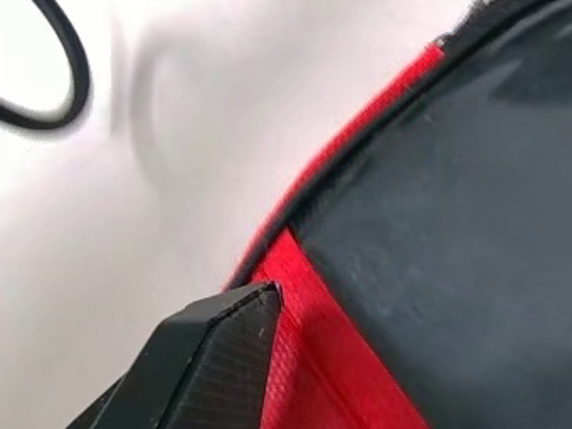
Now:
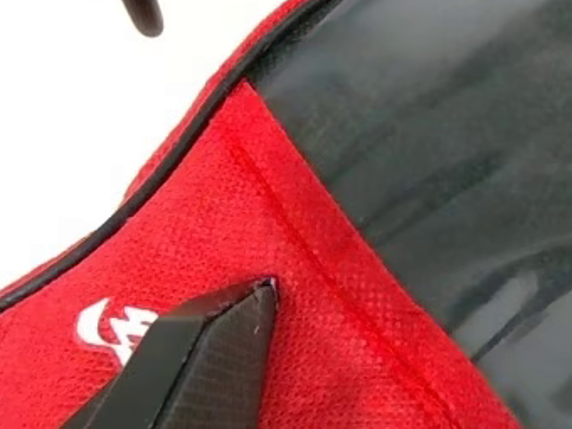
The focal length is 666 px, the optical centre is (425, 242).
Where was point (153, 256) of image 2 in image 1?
out of view
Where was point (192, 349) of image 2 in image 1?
on the gripper
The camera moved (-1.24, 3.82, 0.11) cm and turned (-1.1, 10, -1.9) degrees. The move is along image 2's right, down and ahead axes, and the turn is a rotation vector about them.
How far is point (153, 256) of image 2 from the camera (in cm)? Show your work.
Same point in image 1: out of view, so can't triangulate
Estimated depth ≈ 11.0 cm
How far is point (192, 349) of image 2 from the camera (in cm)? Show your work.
Same point in image 1: it moves with the camera, so can't triangulate
Estimated depth ≈ 7.5 cm
